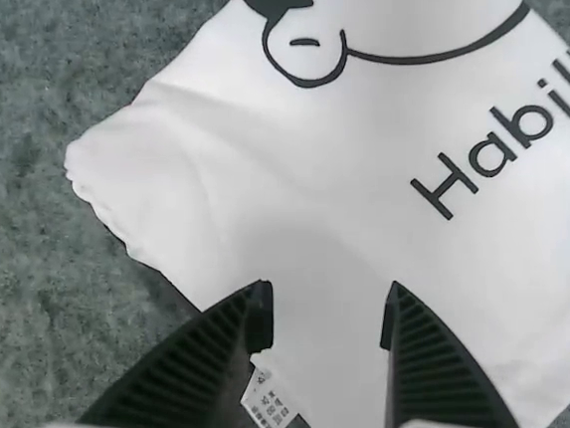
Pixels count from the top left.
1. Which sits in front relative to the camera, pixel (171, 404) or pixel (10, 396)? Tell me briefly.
Pixel (171, 404) is nearer.
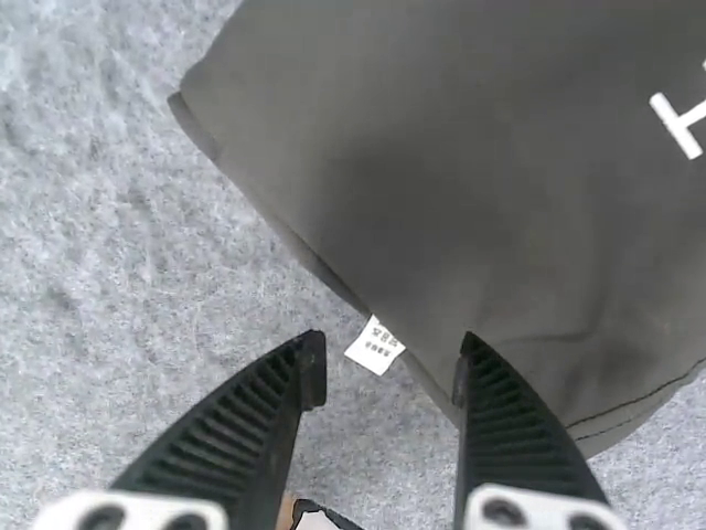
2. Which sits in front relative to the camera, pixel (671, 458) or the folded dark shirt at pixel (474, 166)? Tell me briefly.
The folded dark shirt at pixel (474, 166) is nearer.
